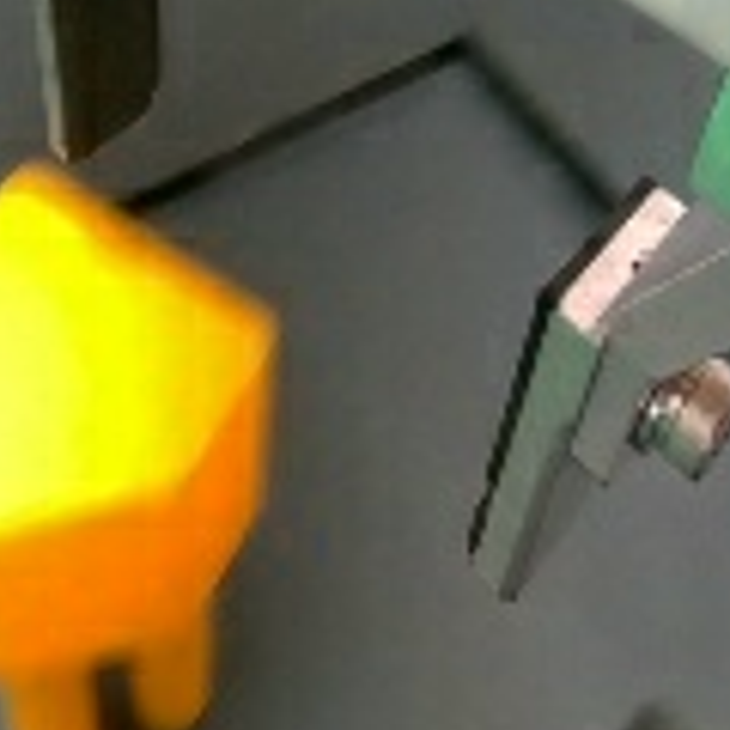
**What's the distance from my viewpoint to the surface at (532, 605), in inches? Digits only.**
10.9

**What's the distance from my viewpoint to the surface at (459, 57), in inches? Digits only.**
16.1

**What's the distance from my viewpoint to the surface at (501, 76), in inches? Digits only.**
15.5

